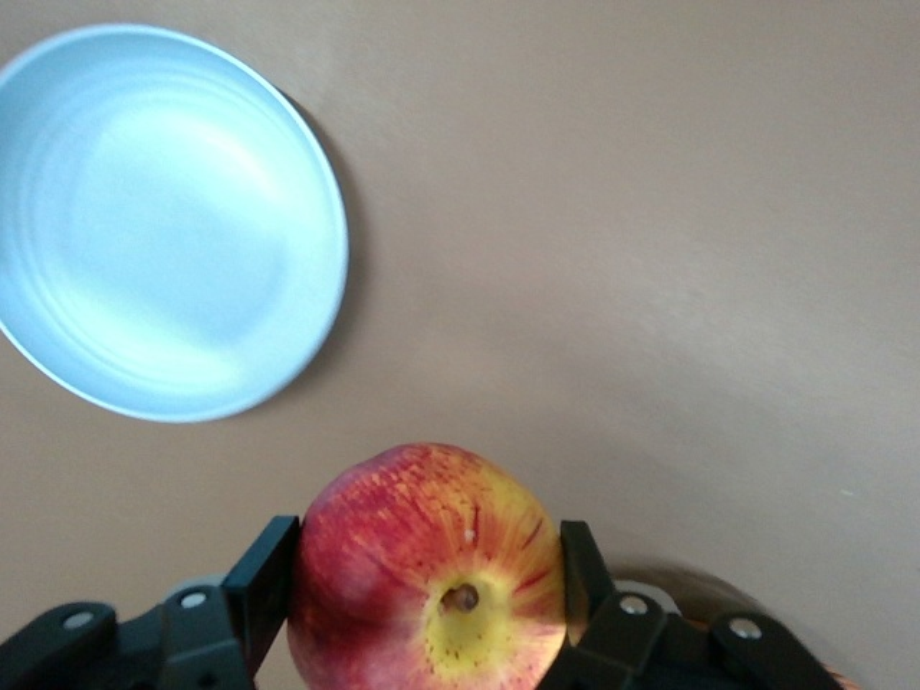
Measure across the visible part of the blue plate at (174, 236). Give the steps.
Actual size ≈ 19.8 cm
Edges: (173, 33), (173, 420)
Apparent size = 420 − 33 = 387 px
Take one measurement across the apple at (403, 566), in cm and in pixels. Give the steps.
Actual size ≈ 6.4 cm
Edges: (295, 566), (562, 566)
Apparent size = 562 − 295 = 267 px
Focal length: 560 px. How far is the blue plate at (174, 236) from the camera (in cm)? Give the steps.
Distance = focal length × actual size ÷ apparent size = 560 × 19.8 ÷ 387 = 28.7 cm
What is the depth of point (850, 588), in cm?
36.9
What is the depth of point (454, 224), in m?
0.309
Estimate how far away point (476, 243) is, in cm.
31.2
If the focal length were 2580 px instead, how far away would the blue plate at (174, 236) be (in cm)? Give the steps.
Distance = focal length × actual size ÷ apparent size = 2580 × 19.8 ÷ 387 = 132.0 cm
